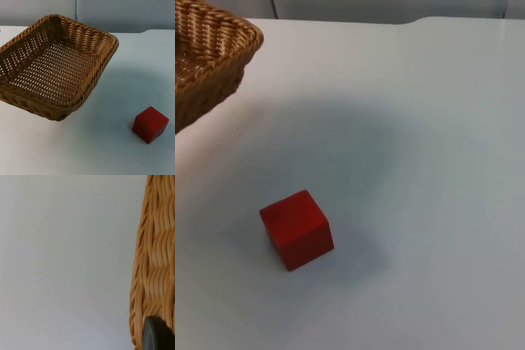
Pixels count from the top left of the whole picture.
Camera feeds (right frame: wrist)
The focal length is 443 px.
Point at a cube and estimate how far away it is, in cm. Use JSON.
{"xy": [296, 229], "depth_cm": 41.1}
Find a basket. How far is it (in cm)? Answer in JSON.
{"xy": [204, 51], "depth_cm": 48.0}
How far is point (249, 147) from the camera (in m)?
0.557
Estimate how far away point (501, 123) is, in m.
0.582
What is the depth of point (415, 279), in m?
0.435
